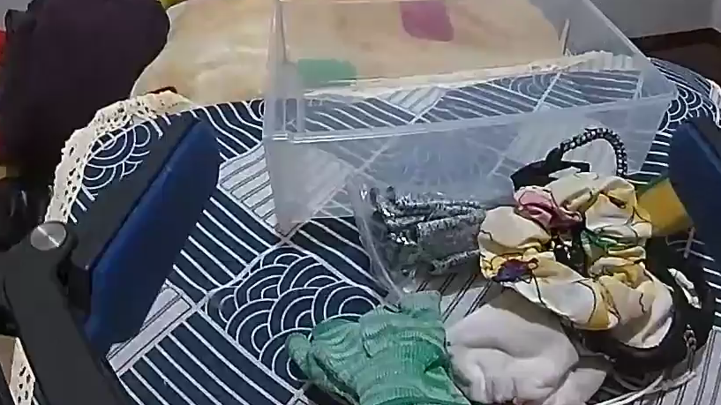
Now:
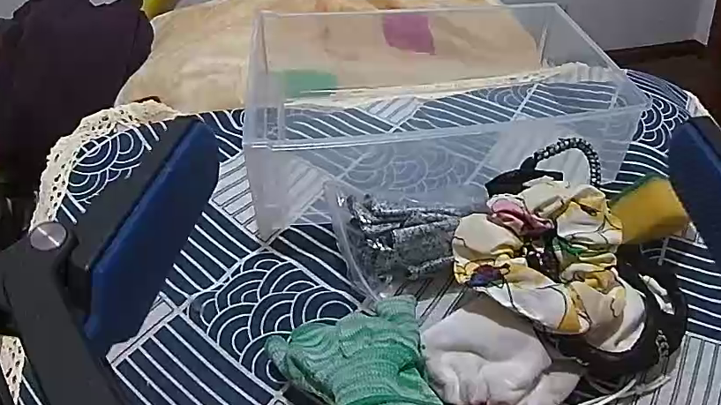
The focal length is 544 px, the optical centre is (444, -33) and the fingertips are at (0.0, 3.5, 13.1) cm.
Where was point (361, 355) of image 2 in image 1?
[385, 353]
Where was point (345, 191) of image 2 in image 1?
[367, 183]
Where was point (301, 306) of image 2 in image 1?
[322, 302]
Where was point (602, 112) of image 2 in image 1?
[626, 102]
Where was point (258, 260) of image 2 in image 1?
[278, 255]
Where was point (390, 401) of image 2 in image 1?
[417, 403]
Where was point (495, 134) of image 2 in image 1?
[519, 124]
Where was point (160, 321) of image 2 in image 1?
[177, 318]
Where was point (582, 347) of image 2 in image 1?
[610, 343]
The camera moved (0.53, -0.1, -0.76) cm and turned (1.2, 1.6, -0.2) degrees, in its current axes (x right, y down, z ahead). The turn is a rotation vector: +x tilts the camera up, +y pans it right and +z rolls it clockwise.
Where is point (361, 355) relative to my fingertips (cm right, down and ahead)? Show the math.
Same point in image 1: (385, 353)
Lens distortion: too large to triangulate
Depth by eye ≈ 18.6 cm
Right of the camera ≈ -3.5 cm
Down from the camera ≈ 16.5 cm
From the fingertips = (right, down, depth) - fingertips = (-3.5, 16.5, 18.6) - (0.0, 3.5, 13.1) = (-3.5, 13.0, 5.5) cm
Is that point where the fingertips would close? no
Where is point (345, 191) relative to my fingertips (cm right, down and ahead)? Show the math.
Same point in image 1: (367, 183)
Lens distortion: too large to triangulate
Depth by eye ≈ 29.1 cm
Right of the camera ≈ -5.7 cm
Down from the camera ≈ 12.9 cm
From the fingertips = (right, down, depth) - fingertips = (-5.7, 12.9, 29.1) - (0.0, 3.5, 13.1) = (-5.7, 9.4, 16.0) cm
Is that point where the fingertips would close? no
